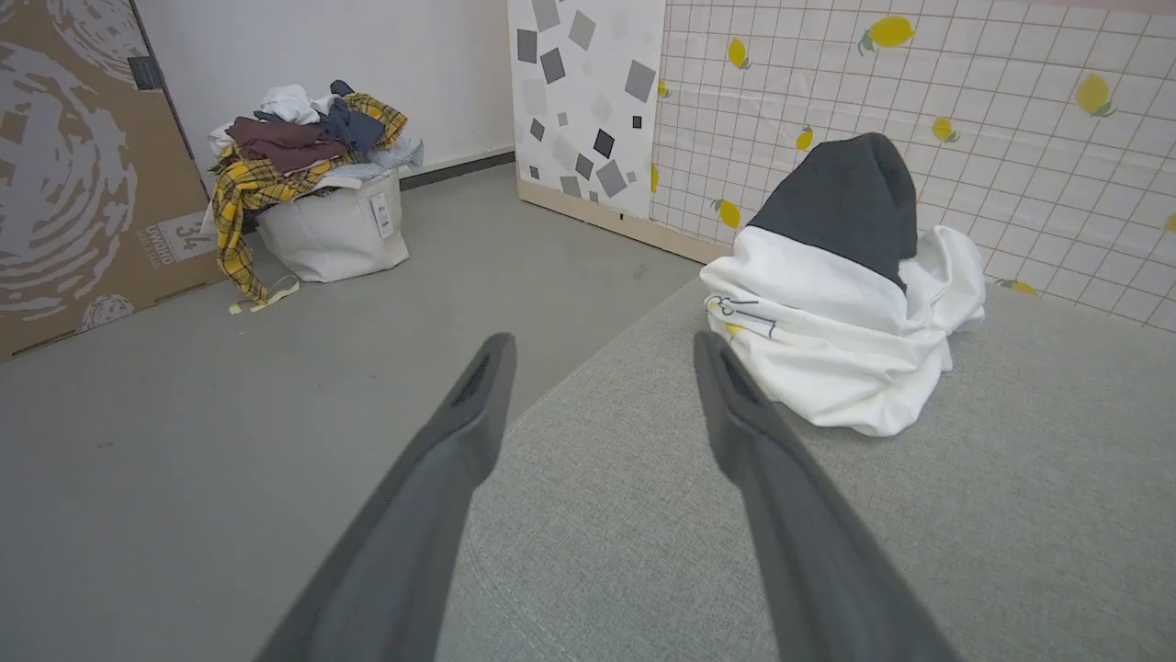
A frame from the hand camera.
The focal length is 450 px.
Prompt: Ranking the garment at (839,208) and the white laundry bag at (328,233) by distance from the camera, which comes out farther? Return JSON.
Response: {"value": "white laundry bag"}

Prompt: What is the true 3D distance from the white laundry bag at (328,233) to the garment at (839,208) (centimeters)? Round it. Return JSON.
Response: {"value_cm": 116}

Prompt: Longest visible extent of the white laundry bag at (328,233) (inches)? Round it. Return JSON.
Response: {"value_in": 13}

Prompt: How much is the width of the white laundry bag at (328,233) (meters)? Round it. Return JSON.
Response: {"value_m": 0.23}

